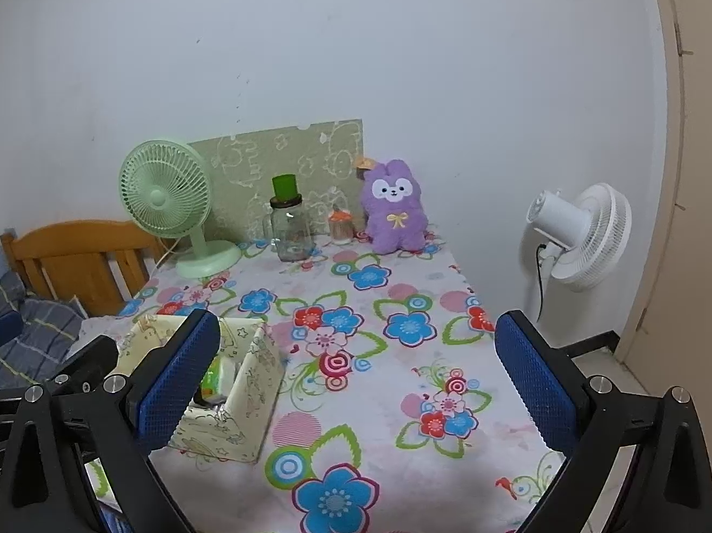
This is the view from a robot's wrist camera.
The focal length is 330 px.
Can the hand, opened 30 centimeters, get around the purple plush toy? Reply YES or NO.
YES.

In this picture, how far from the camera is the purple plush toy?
Approximately 73 centimeters.

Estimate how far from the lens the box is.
Approximately 25 centimeters.

